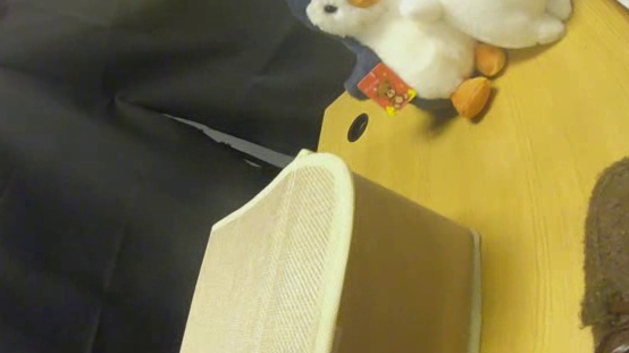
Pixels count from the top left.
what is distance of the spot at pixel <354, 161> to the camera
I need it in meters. About 0.573 m.
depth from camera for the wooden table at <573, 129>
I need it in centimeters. It's 25.2 cm away.
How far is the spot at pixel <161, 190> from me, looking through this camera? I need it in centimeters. Roughly 92.6 cm.
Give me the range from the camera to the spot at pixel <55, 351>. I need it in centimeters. Somewhere near 64.7 cm.
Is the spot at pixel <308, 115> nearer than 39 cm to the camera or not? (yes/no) no
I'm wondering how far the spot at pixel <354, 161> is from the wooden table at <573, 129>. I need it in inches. It comes to 14.0 in.
